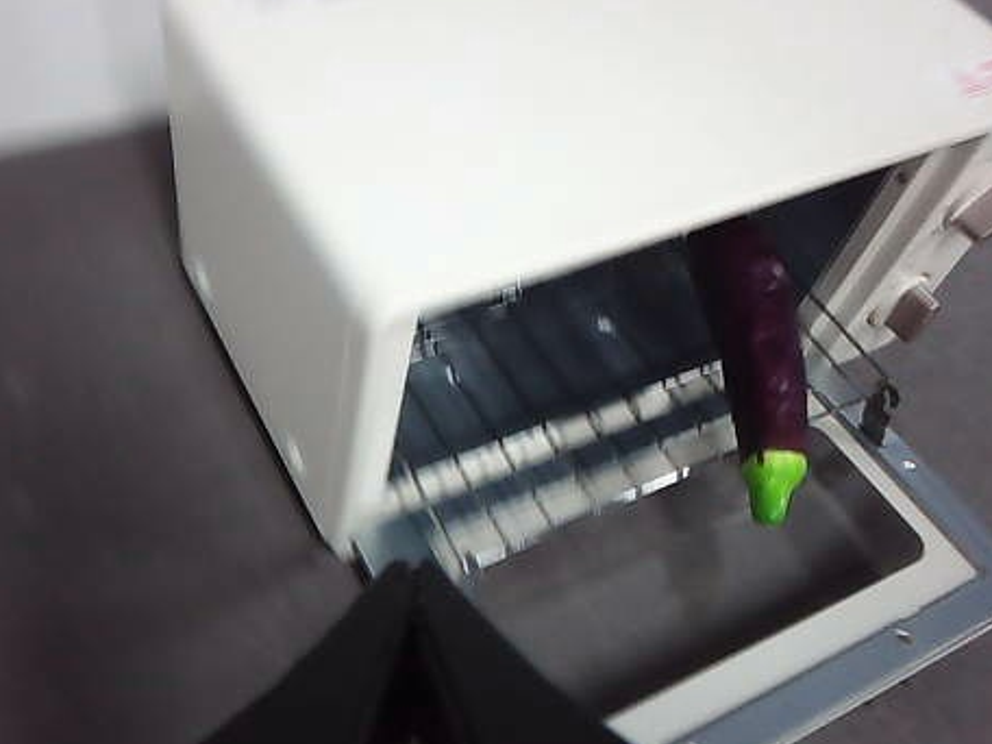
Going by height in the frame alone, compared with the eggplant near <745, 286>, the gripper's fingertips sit lower.
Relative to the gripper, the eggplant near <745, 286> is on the right.
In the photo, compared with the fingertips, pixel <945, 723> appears lower.
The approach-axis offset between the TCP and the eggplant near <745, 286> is 14 inches.
